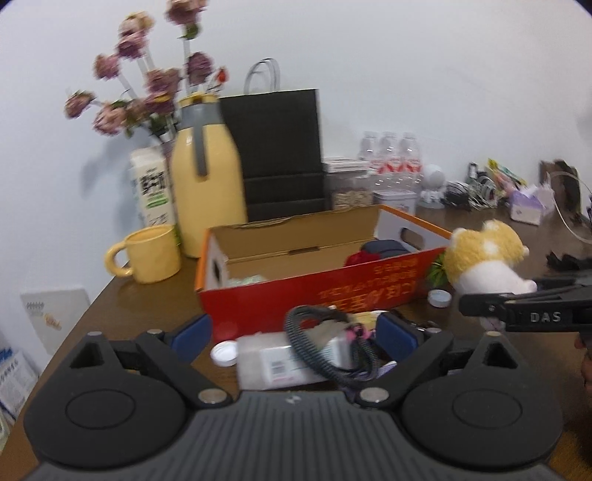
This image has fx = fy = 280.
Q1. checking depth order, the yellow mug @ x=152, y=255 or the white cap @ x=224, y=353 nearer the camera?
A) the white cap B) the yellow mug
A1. A

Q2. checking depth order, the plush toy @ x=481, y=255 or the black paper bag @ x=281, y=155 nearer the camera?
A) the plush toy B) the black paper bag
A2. A

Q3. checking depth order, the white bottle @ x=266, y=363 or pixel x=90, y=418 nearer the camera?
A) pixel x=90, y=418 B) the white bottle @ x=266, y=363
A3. A

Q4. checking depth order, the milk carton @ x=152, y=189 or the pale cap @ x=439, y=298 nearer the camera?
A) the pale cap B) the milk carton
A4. A

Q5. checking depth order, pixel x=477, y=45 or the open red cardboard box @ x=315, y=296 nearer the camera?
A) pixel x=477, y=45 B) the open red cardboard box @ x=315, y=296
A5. B

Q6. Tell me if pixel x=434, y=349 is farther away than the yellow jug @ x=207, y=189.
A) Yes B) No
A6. B

